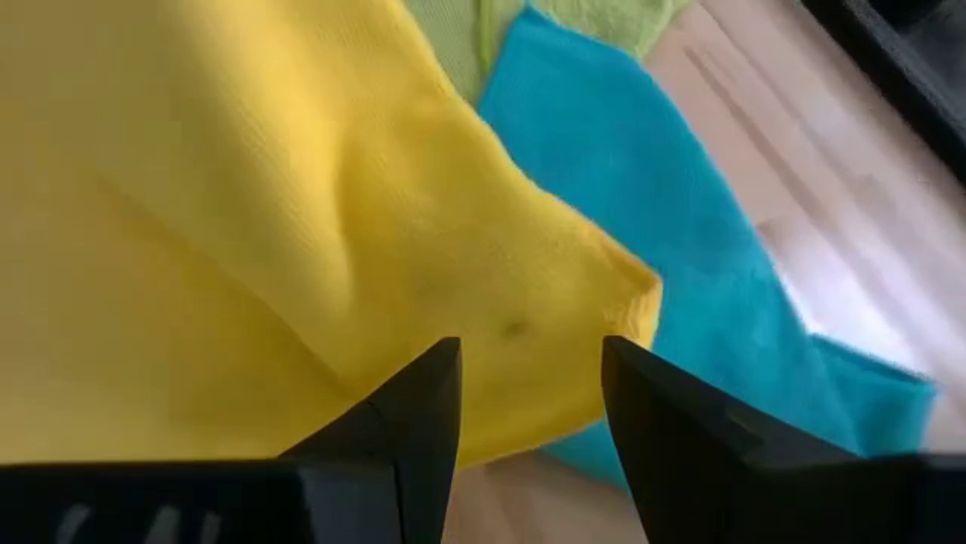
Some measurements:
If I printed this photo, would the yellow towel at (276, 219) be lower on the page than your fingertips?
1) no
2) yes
1

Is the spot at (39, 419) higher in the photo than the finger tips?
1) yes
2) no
2

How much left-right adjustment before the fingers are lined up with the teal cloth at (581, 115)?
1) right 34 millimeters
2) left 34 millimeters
1

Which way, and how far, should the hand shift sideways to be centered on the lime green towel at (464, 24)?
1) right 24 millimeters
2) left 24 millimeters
2

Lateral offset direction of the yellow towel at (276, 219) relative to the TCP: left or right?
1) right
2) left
2

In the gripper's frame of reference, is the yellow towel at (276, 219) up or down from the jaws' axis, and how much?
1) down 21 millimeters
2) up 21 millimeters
2

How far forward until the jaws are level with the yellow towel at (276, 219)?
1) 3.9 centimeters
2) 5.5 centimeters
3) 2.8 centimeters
1

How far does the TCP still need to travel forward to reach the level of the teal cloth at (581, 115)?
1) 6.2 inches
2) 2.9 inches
1

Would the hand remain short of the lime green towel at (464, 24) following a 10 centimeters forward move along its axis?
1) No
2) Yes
2

